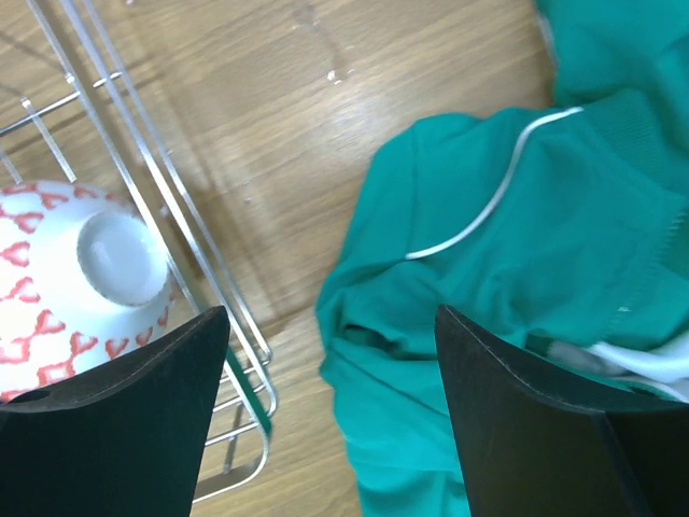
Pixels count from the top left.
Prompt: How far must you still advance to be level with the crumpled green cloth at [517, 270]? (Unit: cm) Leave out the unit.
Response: 7.6

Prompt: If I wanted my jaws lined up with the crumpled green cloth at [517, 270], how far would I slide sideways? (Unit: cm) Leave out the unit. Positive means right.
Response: +10.8

